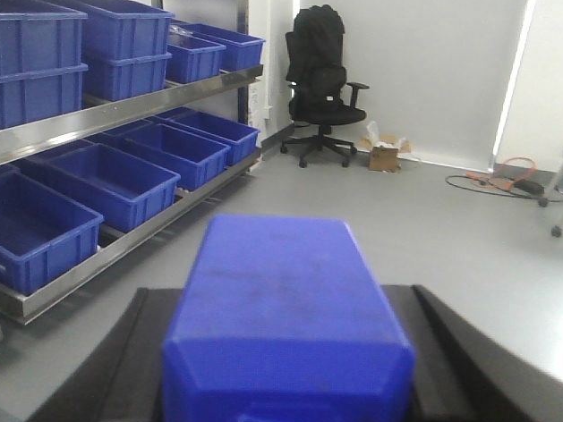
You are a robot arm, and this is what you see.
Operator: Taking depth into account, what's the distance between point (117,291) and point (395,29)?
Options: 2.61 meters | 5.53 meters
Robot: 2.61 meters
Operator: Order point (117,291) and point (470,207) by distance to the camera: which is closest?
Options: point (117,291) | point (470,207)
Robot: point (117,291)
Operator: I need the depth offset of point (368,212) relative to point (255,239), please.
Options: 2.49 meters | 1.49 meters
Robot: 2.49 meters
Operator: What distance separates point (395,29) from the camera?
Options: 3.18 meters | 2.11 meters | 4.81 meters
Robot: 3.18 meters
